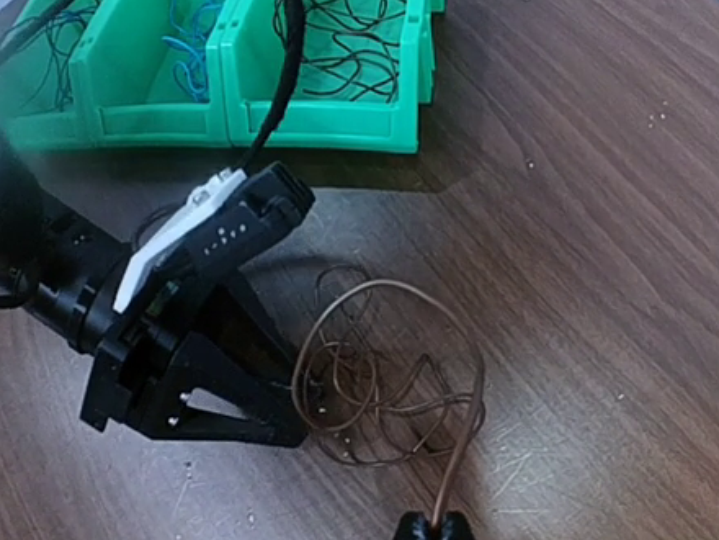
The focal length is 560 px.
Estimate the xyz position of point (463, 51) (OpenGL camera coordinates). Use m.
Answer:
(0.072, 0.155, -0.369)

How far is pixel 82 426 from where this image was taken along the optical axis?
0.33 m

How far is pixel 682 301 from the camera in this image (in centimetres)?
27.6

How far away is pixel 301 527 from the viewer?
0.923ft

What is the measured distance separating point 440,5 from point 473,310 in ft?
0.75

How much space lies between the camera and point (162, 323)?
230 mm

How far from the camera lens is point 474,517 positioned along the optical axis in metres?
0.26

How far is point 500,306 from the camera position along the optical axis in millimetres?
300

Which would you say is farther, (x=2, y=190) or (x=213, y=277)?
(x=213, y=277)

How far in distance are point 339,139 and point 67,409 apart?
25.6cm

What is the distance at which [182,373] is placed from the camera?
0.23 meters

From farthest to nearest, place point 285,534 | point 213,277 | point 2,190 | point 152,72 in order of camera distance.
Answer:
point 152,72 → point 285,534 → point 213,277 → point 2,190

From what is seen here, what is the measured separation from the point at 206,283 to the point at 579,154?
0.23 meters

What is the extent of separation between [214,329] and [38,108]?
0.905 ft

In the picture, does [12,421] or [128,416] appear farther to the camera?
[12,421]

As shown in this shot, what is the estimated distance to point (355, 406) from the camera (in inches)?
11.77

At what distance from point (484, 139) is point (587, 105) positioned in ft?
0.25

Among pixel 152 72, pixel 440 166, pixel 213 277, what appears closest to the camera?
pixel 213 277

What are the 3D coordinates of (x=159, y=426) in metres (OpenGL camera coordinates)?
(-0.095, -0.074, -0.245)

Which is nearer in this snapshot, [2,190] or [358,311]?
[2,190]

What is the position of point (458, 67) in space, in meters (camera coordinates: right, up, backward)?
(0.067, 0.141, -0.365)

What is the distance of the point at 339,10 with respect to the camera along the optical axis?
397 mm

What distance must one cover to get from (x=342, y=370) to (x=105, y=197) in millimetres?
231
